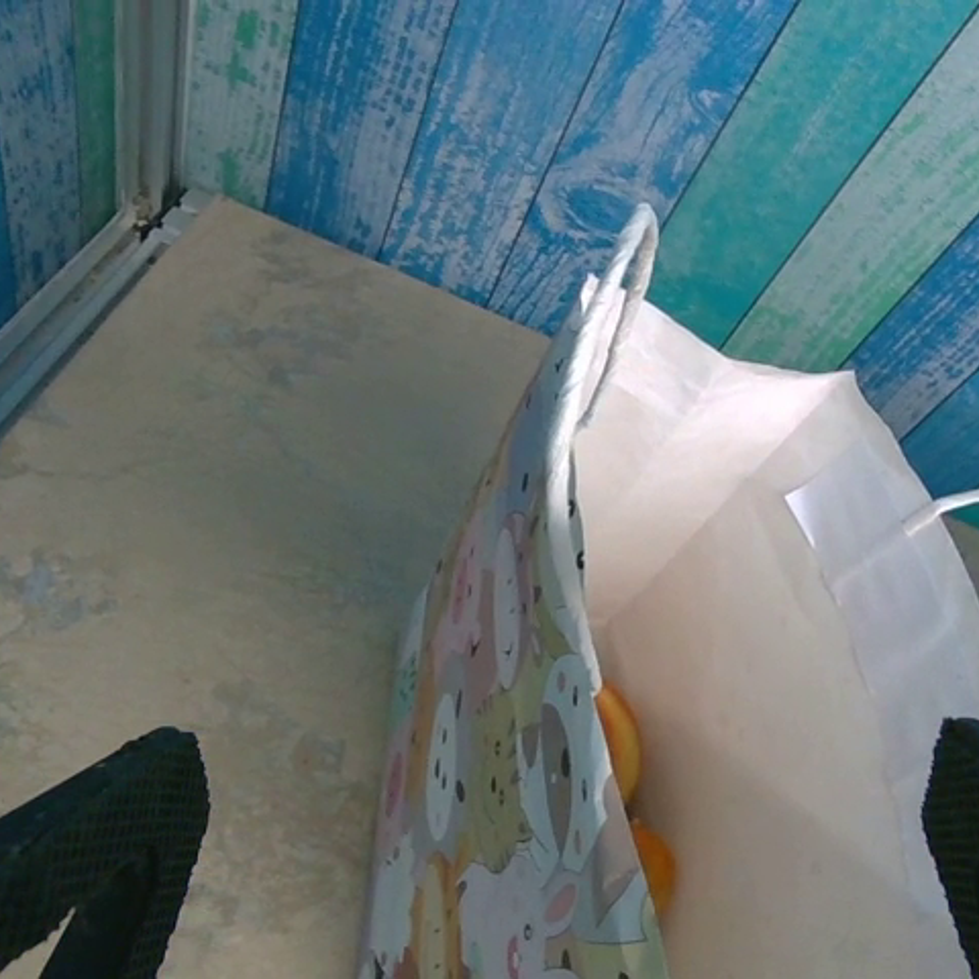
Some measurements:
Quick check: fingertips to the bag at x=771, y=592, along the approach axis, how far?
20 cm in the pointing direction.
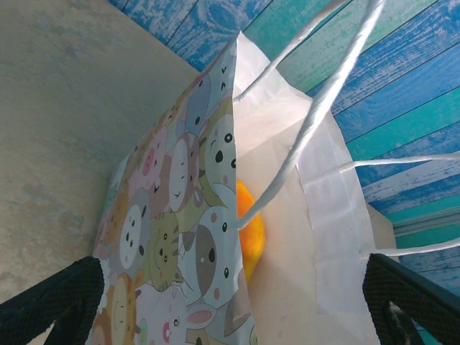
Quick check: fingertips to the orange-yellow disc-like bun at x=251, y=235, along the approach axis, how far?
15 cm in the pointing direction.
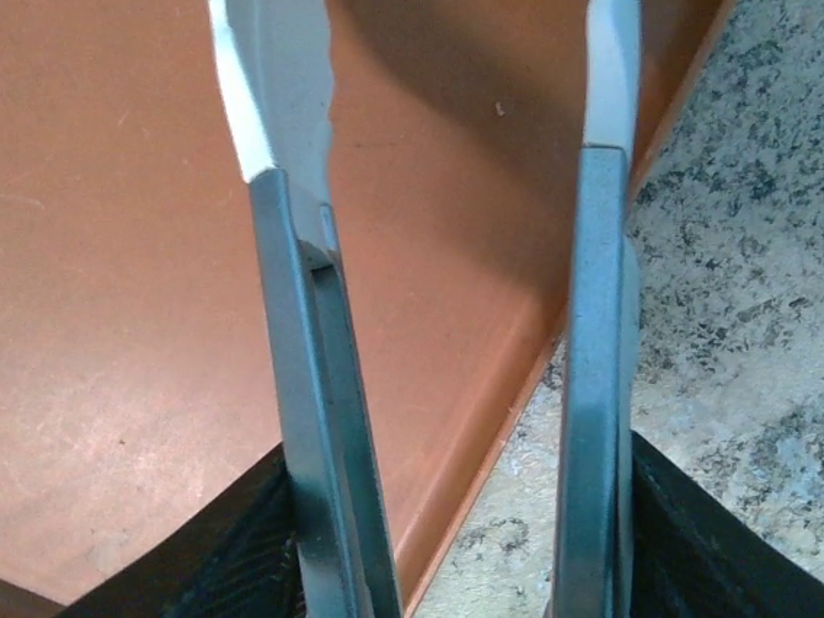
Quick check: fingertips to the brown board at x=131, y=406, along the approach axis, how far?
5 cm in the pointing direction.
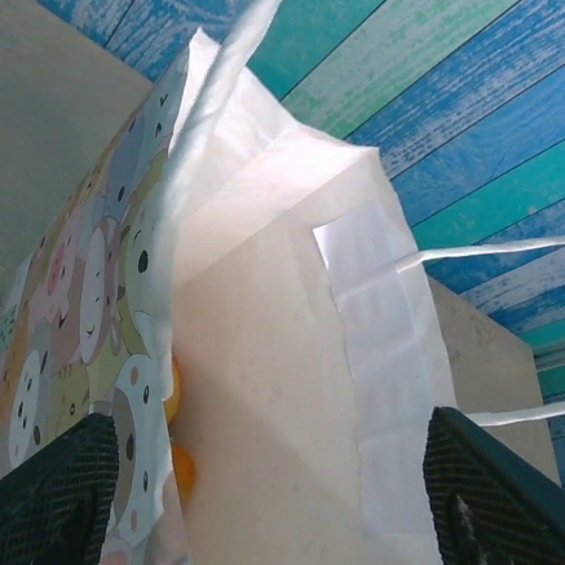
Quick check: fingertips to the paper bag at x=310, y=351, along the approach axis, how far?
15 cm in the pointing direction.
